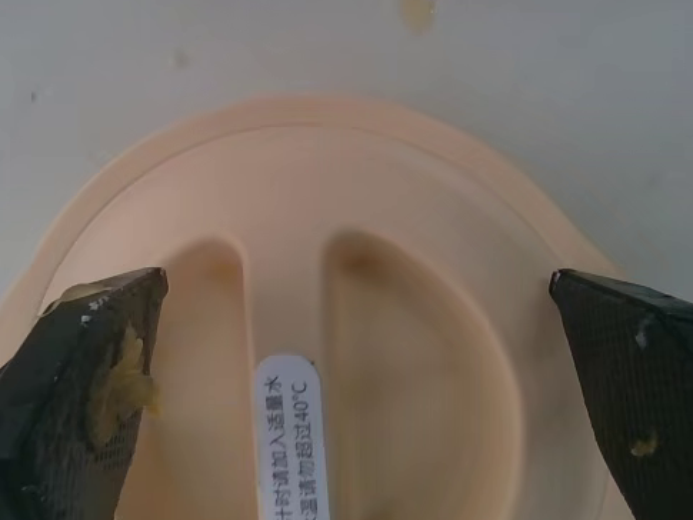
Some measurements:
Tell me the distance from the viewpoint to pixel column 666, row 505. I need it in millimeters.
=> 75 millimeters
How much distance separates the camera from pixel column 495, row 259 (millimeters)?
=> 104 millimeters
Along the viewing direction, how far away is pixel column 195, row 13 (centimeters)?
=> 13.3 centimeters
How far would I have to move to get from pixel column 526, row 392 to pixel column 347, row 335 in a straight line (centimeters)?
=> 3.4 centimeters
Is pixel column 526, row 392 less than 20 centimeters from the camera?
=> Yes
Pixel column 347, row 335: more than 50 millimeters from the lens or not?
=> Yes
